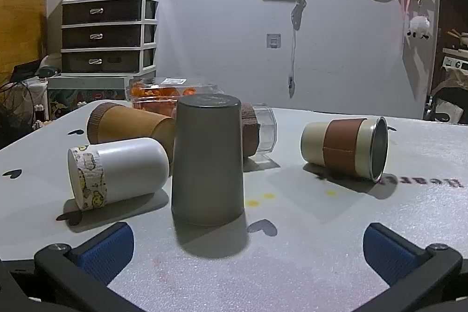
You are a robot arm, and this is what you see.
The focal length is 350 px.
Hooking the white cup at <108, 173> and towing it leftward across the picture would take it which way, toward the centre or away from the centre? Answer in JSON. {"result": "away from the centre"}
Going straight to the tall grey matte tapered cup at <208, 162> from the white cup at <108, 173>, does the wrist move toward the image's left or right side? Answer in JSON. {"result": "right"}
Should a planner that only sees the right half of the picture be able to grasp the brown corrugated-sleeve cup at <110, 122>? Answer in JSON. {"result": "no"}
A gripper sweeps horizontally across the image from the left edge to the right edge. Which does it pass first, the brown corrugated-sleeve cup at <110, 122> or the tall grey matte tapered cup at <208, 162>? Answer in JSON. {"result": "the brown corrugated-sleeve cup"}
